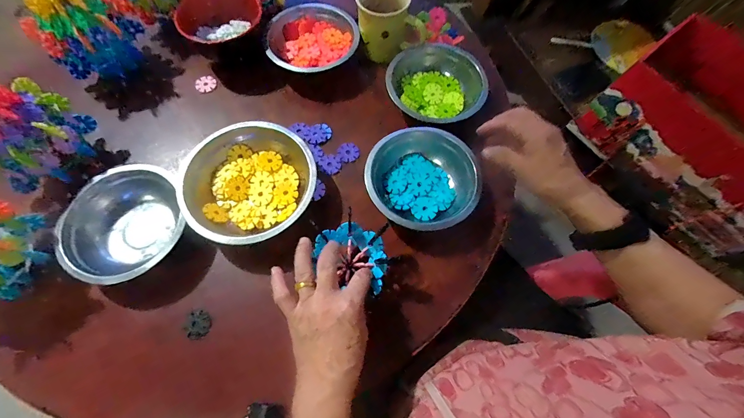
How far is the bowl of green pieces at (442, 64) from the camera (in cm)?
49.0
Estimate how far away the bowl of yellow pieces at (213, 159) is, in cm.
42.7
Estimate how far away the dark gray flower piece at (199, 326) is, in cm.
38.2
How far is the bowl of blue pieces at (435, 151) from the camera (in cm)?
43.2
